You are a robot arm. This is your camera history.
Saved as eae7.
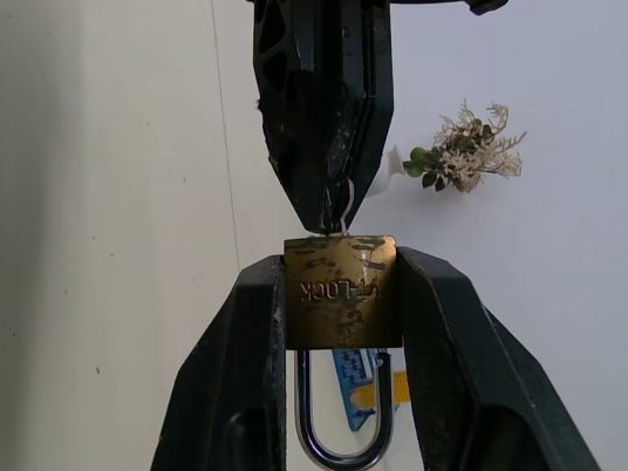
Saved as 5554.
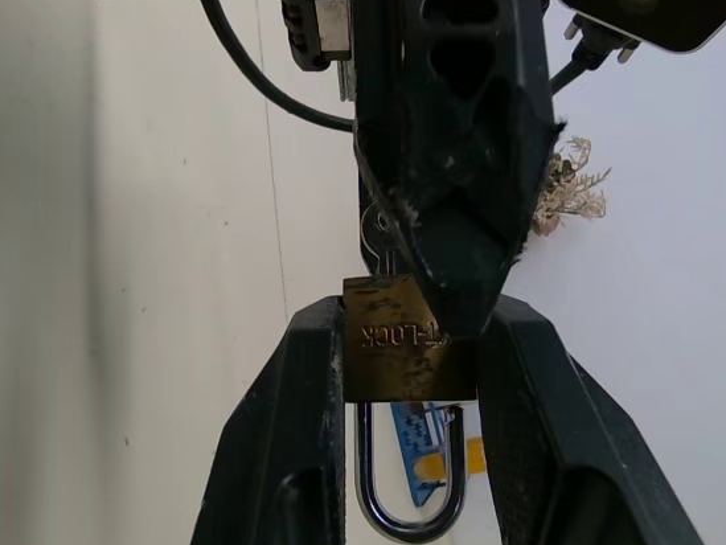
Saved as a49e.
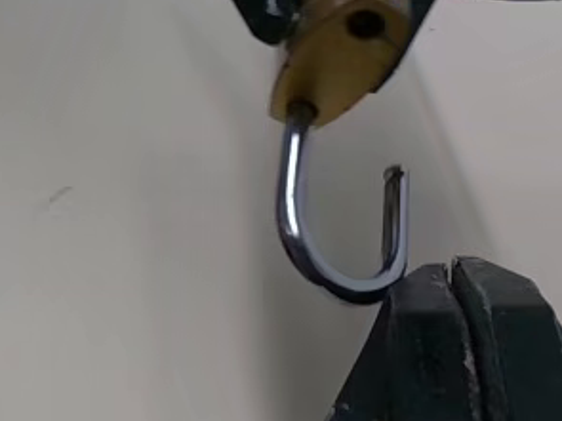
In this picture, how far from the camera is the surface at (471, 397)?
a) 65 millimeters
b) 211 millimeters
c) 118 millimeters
a

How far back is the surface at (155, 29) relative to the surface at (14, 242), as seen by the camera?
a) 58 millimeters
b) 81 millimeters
b

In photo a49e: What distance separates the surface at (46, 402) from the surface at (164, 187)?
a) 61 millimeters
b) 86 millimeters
b

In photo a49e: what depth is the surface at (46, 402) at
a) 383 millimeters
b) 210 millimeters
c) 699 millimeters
b

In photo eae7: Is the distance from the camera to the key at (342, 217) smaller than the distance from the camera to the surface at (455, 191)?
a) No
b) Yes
b

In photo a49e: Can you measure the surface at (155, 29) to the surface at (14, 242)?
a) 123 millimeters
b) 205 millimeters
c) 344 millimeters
a

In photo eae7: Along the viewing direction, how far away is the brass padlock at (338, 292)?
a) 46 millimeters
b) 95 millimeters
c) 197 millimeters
b

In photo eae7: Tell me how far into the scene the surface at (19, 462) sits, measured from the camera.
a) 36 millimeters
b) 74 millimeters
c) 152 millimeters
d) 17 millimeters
c

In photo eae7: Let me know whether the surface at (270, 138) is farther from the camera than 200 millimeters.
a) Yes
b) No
b

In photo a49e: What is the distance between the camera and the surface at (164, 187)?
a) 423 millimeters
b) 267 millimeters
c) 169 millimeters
b

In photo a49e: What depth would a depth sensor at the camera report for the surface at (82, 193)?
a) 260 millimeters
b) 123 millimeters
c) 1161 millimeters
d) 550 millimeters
a

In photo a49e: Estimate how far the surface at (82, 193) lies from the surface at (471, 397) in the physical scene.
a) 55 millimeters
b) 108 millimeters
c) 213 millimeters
c

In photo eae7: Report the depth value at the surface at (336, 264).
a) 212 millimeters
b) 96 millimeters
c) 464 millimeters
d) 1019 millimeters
b

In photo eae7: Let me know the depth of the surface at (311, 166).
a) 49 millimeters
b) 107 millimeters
b

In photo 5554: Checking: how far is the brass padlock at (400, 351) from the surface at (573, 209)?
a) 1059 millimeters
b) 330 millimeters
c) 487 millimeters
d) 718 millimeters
d

